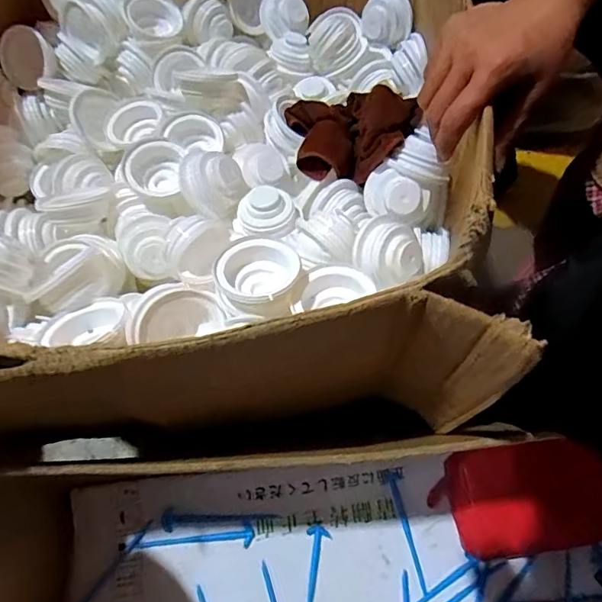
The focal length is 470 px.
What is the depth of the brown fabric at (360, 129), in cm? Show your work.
Edges: (284, 116), (420, 116)
Physical size ≈ 15.2 cm
Size in the image = 420 − 284 = 136 px
Depth = focal length × physical size ÷ size in the image = 470 × 15.2 ÷ 136 = 52.5 cm
